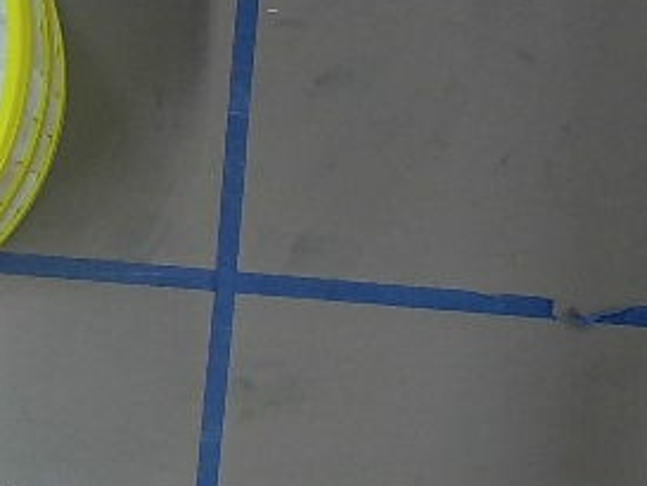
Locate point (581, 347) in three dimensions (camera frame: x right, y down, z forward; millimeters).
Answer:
(119, 49, 516)

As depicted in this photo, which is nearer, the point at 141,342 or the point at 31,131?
the point at 31,131

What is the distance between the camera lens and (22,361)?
490 mm

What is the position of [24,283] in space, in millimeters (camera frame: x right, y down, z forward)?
(-136, 18, 490)

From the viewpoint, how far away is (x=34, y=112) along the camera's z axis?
400 mm

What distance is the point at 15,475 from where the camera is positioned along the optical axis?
0.49 metres

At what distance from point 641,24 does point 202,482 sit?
0.950ft

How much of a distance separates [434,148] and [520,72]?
52 millimetres

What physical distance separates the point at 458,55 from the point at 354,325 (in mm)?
132

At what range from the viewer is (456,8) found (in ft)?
1.67

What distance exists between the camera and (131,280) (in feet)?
1.63

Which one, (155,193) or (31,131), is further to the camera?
(155,193)

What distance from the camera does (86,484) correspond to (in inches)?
19.42

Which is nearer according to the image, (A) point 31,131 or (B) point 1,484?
(A) point 31,131

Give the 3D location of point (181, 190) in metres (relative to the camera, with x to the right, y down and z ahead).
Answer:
(-0.065, -0.024, 0.498)

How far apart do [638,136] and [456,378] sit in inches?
5.43

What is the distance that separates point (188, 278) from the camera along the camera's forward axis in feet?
1.64

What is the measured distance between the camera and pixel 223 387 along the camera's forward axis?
1.640 feet

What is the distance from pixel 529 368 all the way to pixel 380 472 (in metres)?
0.08

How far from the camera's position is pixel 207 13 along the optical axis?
0.50 metres

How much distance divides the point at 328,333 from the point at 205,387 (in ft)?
0.20
